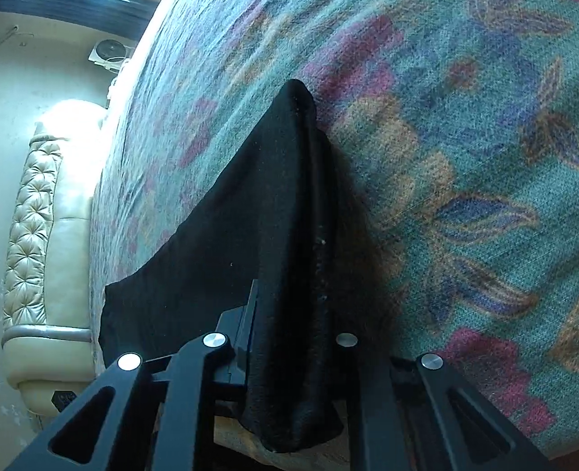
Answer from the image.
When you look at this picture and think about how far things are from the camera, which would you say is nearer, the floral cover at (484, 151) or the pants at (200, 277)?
The floral cover.
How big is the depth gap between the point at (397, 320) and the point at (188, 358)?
1.1 inches.
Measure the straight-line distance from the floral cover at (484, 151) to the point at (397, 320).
2.9 inches.
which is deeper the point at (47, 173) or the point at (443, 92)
The point at (47, 173).
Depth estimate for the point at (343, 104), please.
5.1 inches.
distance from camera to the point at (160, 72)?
18.8 inches.
